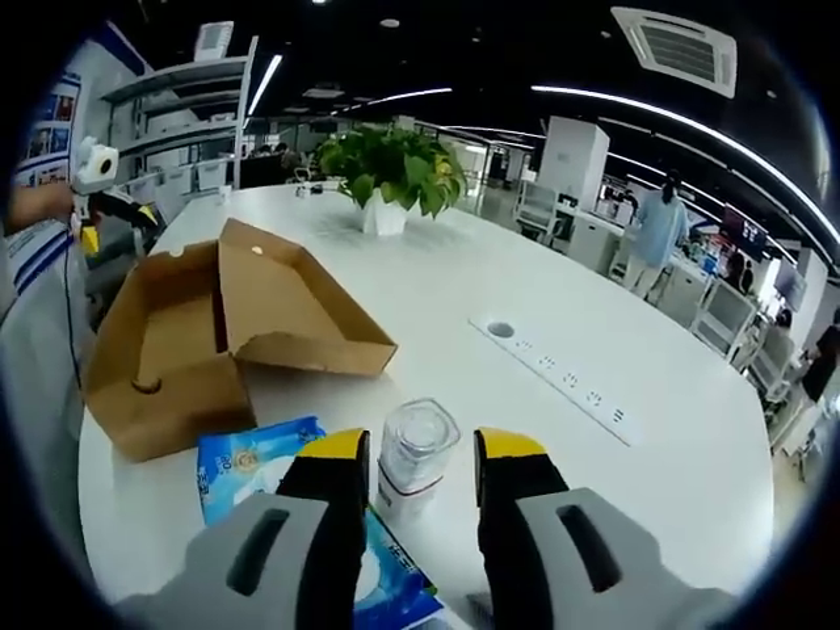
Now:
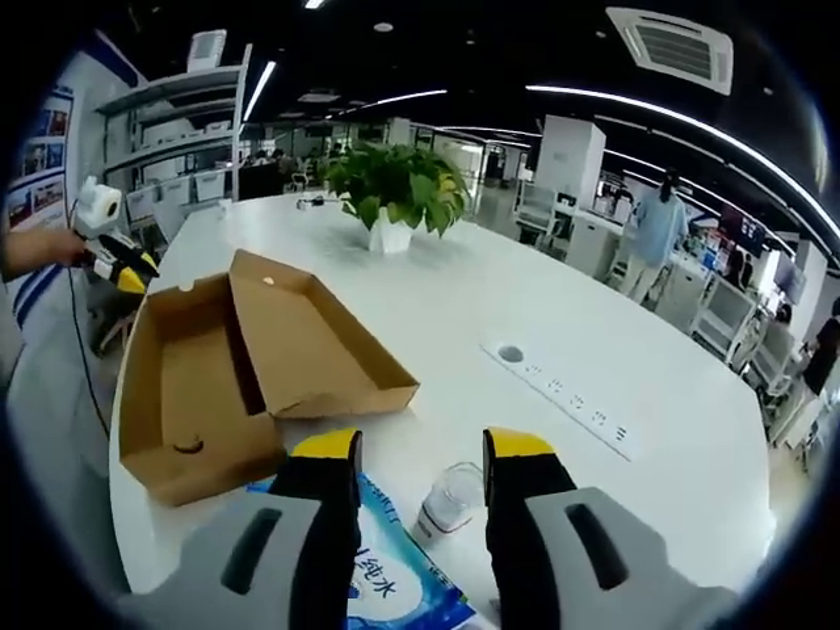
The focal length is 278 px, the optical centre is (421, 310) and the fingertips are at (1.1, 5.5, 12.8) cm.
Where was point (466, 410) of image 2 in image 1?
[449, 380]
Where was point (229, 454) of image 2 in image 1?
[190, 400]
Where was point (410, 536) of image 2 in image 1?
[374, 510]
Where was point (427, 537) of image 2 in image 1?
[387, 506]
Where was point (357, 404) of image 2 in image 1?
[331, 361]
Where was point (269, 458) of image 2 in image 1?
[235, 411]
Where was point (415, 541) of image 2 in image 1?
[379, 516]
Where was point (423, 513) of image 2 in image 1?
[381, 475]
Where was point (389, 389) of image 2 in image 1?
[360, 343]
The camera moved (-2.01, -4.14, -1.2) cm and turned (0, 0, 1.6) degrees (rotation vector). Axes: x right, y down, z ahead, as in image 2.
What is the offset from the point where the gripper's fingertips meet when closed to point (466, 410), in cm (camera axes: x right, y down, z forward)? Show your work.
Match in image 1: (449, 380)
Lens distortion: too large to triangulate
Depth ≈ 31.2 cm
Right of the camera ≈ 5.4 cm
Down from the camera ≈ 11.9 cm
From the fingertips = (right, down, depth) − fingertips = (5.4, 11.9, 31.2) − (1.1, 5.5, 12.8) = (4.3, 6.4, 18.4) cm
Between the fingers? no
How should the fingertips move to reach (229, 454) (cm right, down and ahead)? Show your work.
Match in image 1: (190, 400)
Lens distortion: too large to triangulate
Depth ≈ 15.8 cm
Right of the camera ≈ -15.3 cm
Down from the camera ≈ 11.5 cm
From the fingertips = (right, down, depth) − fingertips = (-15.3, 11.5, 15.8) − (1.1, 5.5, 12.8) = (-16.4, 6.0, 3.0) cm
Between the fingers? no
